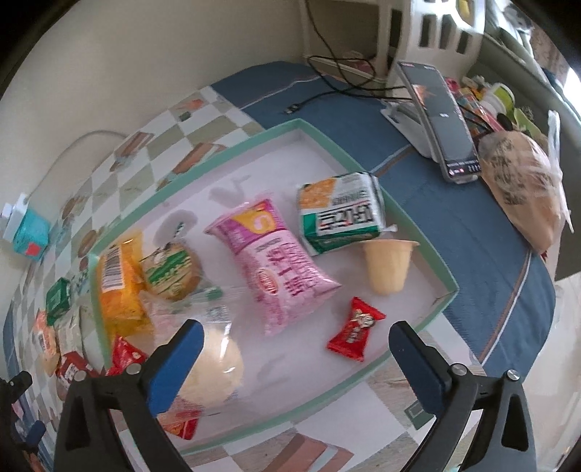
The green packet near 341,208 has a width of 66 mm.
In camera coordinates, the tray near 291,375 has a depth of 152 mm.
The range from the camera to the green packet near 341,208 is 161 mm.
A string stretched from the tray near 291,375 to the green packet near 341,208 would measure 132 mm.
